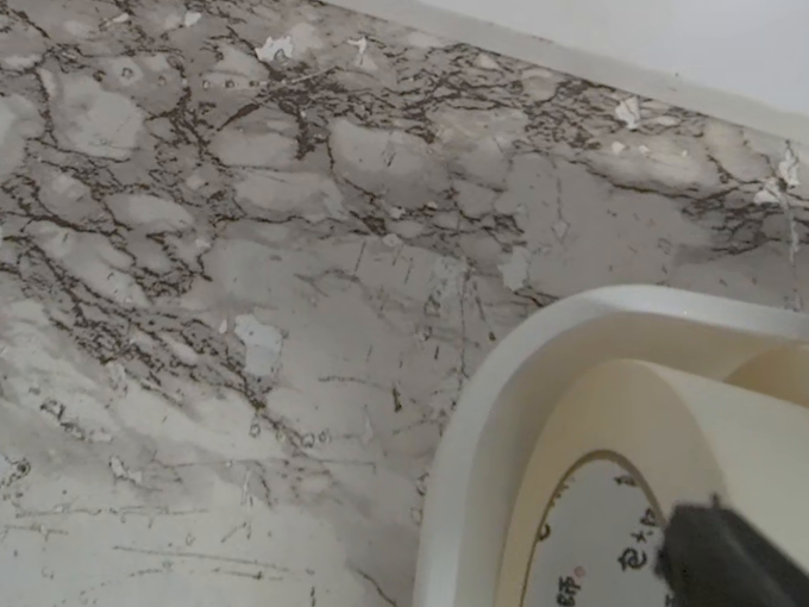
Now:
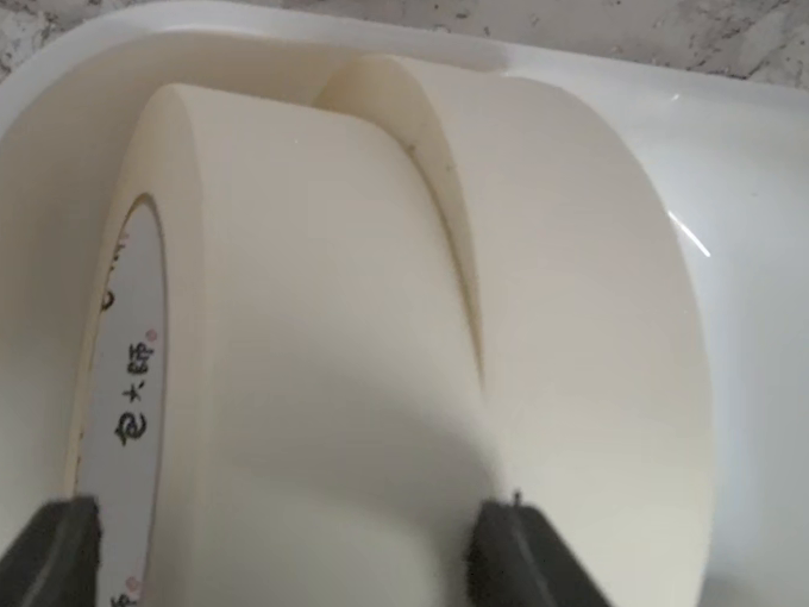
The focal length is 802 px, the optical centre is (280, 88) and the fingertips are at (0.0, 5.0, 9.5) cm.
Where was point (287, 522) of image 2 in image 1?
out of view
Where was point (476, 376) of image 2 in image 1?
out of view
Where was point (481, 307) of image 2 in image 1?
out of view
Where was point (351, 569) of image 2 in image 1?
out of view
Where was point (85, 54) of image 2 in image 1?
[563, 325]
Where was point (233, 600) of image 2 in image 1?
out of view
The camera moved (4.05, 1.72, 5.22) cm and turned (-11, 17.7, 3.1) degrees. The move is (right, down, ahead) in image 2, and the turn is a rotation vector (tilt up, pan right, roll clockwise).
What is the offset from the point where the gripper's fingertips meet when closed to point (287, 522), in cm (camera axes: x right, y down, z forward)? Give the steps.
Same point in image 1: out of view, so can't triangulate
Depth: about 7.9 cm
Right of the camera: about 0.1 cm
Down from the camera: about 4.0 cm
From the fingertips = (right, down, depth) - fingertips = (0.1, 4.0, 7.9) - (0.0, 5.0, 9.5) = (0.1, -1.0, -1.6) cm
Between the fingers? maybe
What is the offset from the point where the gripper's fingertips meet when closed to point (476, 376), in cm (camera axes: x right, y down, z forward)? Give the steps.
Same point in image 1: out of view, so can't triangulate
Depth: about 9.3 cm
Right of the camera: about 2.3 cm
Down from the camera: about 3.1 cm
From the fingertips = (right, down, depth) - fingertips = (2.3, 3.1, 9.3) - (0.0, 5.0, 9.5) = (2.3, -1.9, -0.2) cm
Between the fingers? no
